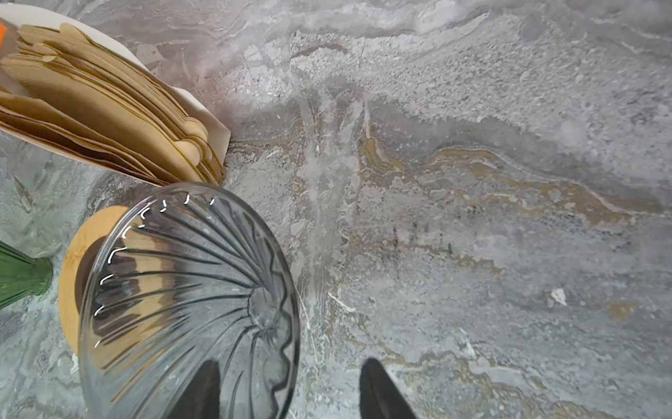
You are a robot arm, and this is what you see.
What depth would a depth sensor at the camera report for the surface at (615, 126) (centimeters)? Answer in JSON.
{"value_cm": 18}
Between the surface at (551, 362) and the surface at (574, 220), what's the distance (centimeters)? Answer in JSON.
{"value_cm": 6}
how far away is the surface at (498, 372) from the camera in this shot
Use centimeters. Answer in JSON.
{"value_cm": 18}
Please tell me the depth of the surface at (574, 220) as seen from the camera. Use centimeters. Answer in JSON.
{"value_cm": 18}
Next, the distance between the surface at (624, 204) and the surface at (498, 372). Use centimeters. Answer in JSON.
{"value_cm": 9}
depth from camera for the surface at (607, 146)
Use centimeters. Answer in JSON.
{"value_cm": 18}
